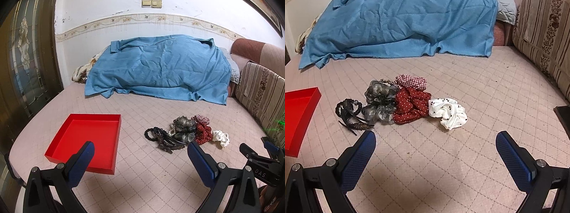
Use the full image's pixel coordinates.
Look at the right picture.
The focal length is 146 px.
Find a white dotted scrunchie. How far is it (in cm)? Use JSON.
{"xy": [449, 113], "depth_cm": 28.0}
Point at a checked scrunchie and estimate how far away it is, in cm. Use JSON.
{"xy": [411, 81], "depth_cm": 33.0}
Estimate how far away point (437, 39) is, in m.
0.602
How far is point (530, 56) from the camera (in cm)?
53.2
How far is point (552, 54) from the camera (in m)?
0.392
